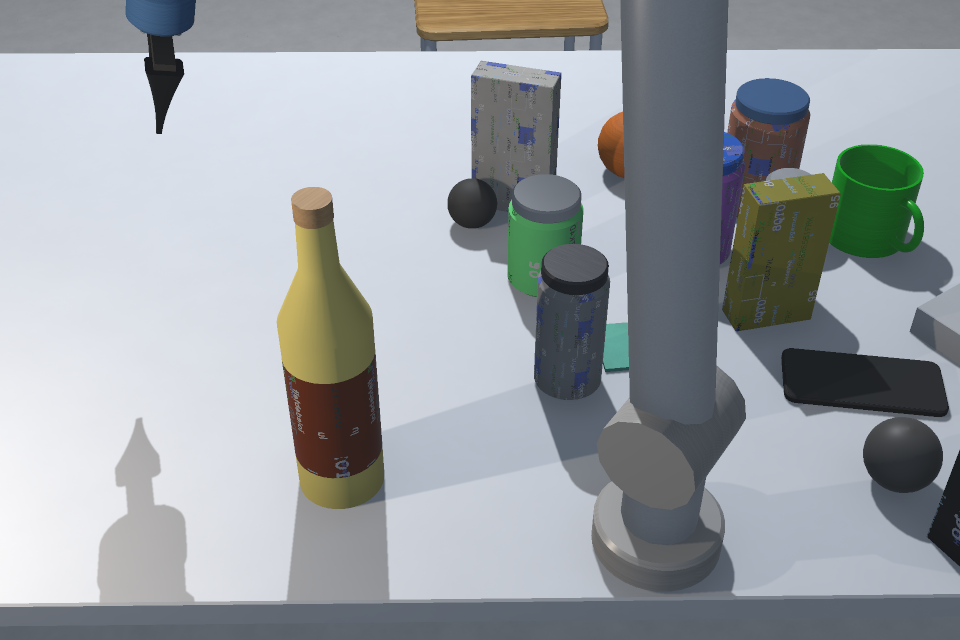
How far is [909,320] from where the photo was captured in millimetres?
1226

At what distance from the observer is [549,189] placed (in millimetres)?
1210

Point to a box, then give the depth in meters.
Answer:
(513, 125), 1.297 meters

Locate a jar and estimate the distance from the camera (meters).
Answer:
[571,321], 1.064 meters

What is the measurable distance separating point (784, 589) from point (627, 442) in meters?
0.206

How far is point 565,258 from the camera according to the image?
1066mm

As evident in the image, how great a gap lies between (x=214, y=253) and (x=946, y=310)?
77.6 cm

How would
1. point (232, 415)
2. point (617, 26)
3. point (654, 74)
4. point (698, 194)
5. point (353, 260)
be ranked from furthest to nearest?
point (617, 26) > point (353, 260) > point (232, 415) > point (698, 194) > point (654, 74)

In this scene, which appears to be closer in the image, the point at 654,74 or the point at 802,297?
the point at 654,74

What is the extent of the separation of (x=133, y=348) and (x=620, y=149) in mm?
592

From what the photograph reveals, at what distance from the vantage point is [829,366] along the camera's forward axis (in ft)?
3.806

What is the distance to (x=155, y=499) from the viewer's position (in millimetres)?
1039

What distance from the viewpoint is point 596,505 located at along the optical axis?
0.992m

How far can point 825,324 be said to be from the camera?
4.007 ft

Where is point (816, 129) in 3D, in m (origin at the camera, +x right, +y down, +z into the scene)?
(0.431, -0.244, 1.515)

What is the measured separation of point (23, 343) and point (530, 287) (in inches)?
20.49

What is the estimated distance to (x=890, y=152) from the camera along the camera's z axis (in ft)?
4.316

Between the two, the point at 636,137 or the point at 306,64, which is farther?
the point at 306,64

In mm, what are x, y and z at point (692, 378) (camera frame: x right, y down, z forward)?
(152, 42, 848)
